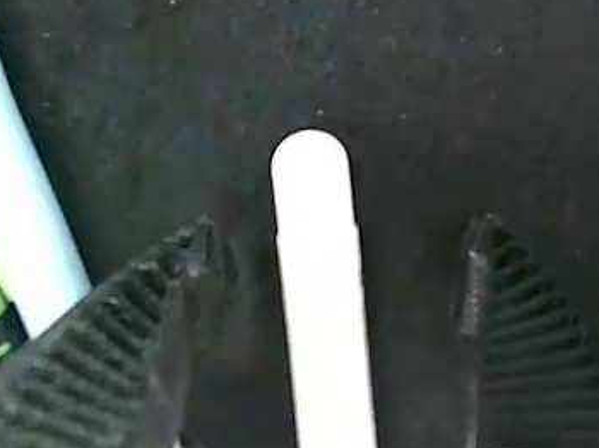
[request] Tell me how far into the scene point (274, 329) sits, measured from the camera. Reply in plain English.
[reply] Looks like 136 millimetres.
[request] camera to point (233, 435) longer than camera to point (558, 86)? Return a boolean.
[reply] true
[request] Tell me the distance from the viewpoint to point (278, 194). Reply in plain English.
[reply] I'd estimate 124 millimetres.
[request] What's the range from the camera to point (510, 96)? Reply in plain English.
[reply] Depth: 119 millimetres.
